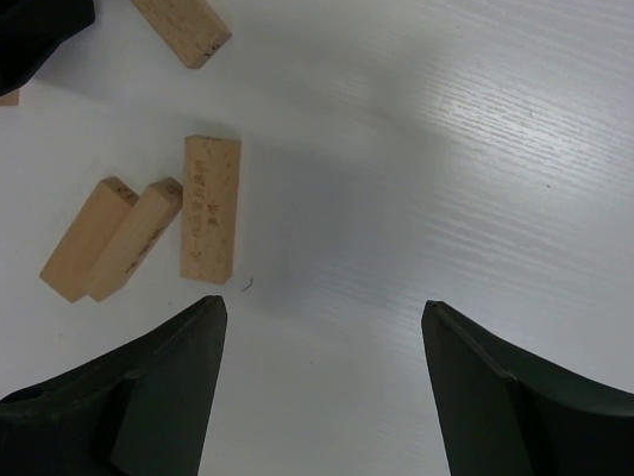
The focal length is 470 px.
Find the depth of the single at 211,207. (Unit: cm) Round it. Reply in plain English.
Somewhere near 24 centimeters.

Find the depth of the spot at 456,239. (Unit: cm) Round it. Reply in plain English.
Somewhere near 23 centimeters.

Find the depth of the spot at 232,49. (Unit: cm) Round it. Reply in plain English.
Somewhere near 23 centimeters.

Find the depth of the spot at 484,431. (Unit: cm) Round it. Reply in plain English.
Somewhere near 9 centimeters.

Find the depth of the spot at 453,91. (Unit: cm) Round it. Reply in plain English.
Somewhere near 21 centimeters.

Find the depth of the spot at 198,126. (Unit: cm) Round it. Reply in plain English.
Somewhere near 24 centimeters.

